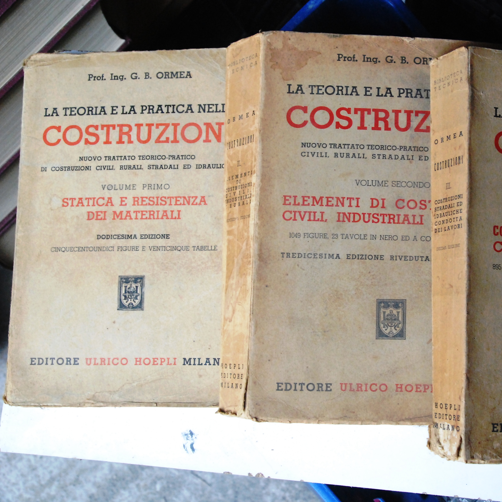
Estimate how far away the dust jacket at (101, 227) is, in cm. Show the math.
Edge pixels: (119, 52), (112, 406)
True size ≈ 25.4 cm
Size in pixels = √((119 - 112)² + (406 - 52)²) = 354 px
Focal length ≈ 810 px
Depth = focal length · true size / size in pixels = 810 · 25.4 / 354 = 58.1 cm
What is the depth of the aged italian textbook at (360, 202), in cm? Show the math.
Edge pixels: (348, 36), (331, 422)
True size ≈ 25.5 cm
Size in pixels = √((348 - 331)² + (422 - 36)²) = 386 px
Depth = focal length · true size / size in pixels = 810 · 25.5 / 386 = 53.5 cm
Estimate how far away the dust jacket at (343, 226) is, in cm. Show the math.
Edge pixels: (348, 34), (331, 423)
True size ≈ 25.6 cm
Size in pixels = √((348 - 331)² + (423 - 34)²) = 389 px
Depth = focal length · true size / size in pixels = 810 · 25.6 / 389 = 53.3 cm
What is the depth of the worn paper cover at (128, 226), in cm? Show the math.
Edge pixels: (120, 53), (111, 406)
True size ≈ 25.3 cm
Size in pixels = √((120 - 111)² + (406 - 53)²) = 353 px
Depth = focal length · true size / size in pixels = 810 · 25.3 / 353 = 58.1 cm
